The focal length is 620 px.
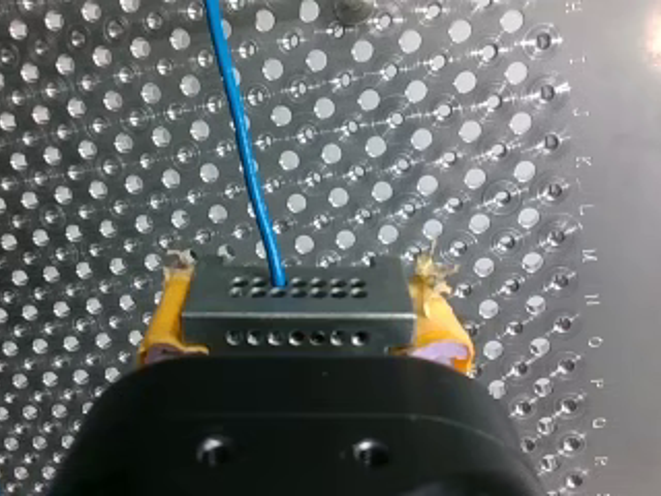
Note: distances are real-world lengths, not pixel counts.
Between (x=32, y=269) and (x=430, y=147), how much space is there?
218mm

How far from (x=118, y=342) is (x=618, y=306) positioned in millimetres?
256

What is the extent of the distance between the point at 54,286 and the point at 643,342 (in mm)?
301

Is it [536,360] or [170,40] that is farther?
[536,360]

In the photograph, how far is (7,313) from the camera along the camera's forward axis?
33.9 centimetres

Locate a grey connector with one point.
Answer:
[292,321]

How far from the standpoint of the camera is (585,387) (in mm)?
321

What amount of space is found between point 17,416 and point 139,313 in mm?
109

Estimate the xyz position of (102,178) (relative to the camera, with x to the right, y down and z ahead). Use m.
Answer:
(-0.114, -0.035, 0.307)

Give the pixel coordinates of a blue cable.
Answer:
(244, 133)

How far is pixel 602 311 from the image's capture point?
0.308 meters

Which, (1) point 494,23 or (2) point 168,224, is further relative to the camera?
(2) point 168,224

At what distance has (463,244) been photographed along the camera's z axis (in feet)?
1.024

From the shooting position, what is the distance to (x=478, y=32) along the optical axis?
282 mm

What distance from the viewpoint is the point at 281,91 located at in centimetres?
30.0

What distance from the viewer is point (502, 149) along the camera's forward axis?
0.295 metres

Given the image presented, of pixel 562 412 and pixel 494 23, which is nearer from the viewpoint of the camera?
pixel 494 23

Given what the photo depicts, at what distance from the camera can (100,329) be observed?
33.3 cm

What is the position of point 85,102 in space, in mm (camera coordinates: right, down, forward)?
(-119, -71, 299)
